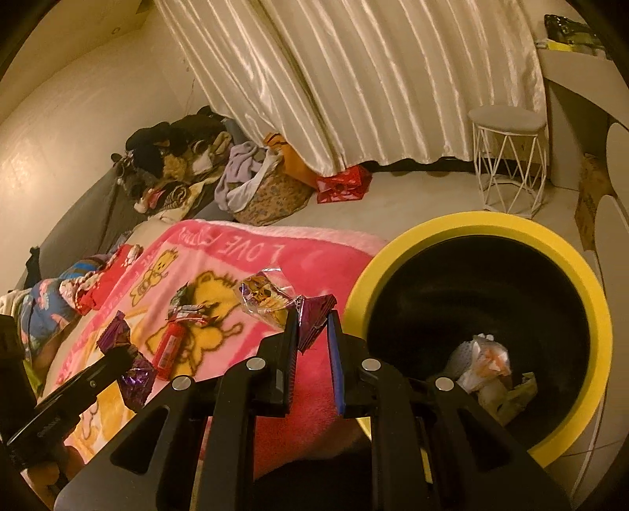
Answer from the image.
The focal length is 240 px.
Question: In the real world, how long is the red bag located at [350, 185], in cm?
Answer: ~34 centimeters

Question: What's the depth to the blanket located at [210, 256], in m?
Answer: ~0.45 meters

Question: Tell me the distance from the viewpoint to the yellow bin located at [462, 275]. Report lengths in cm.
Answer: ~26 centimeters

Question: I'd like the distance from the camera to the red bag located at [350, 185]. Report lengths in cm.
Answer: ~142 centimeters

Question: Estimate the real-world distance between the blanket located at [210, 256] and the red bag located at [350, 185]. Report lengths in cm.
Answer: ~115 centimeters

